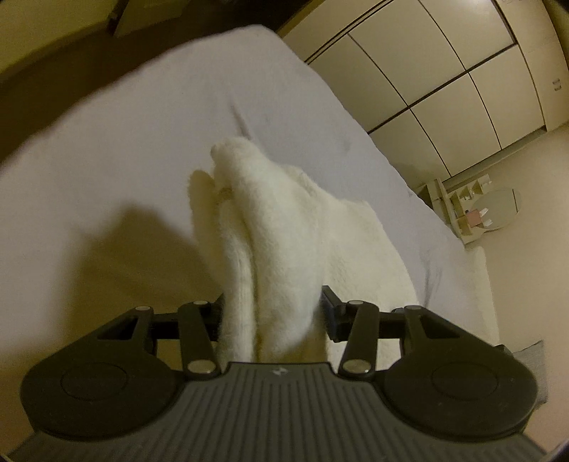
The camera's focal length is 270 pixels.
Input: Which is farther out, point (178, 41) or point (429, 131)?
Output: Point (429, 131)
Input: Depth to the fluffy white sweater at (281, 249), please. Roughly is fine. It may not be in the frame, in which case answer 'n/a'.
Output: 12 centimetres
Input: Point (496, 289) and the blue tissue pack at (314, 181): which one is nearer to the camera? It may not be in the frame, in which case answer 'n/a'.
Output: n/a
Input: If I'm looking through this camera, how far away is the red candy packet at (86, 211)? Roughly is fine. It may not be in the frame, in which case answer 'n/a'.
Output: n/a
Input: does the camera sit more than 20 centimetres from the grey bed at (125, 142)
Write 1 for yes and 0 for no. It may not be in the frame, in which case answer 'n/a'.
Output: 1
